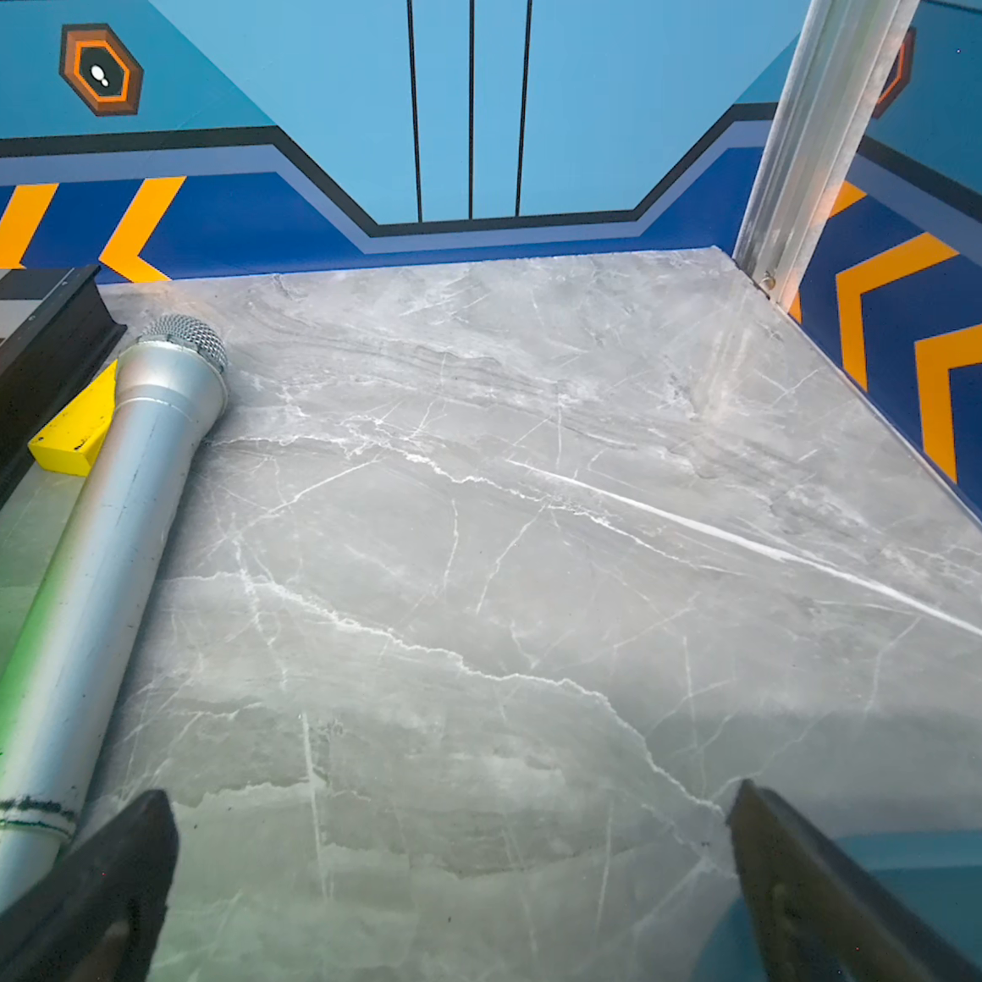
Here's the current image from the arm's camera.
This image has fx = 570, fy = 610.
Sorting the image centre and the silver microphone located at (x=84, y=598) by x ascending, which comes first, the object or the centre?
the object
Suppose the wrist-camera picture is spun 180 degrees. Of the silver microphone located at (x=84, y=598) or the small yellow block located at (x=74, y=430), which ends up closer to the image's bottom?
the small yellow block
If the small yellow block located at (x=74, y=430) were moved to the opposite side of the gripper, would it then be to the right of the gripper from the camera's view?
yes
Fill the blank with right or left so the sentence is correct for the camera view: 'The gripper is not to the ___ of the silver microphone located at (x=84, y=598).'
left
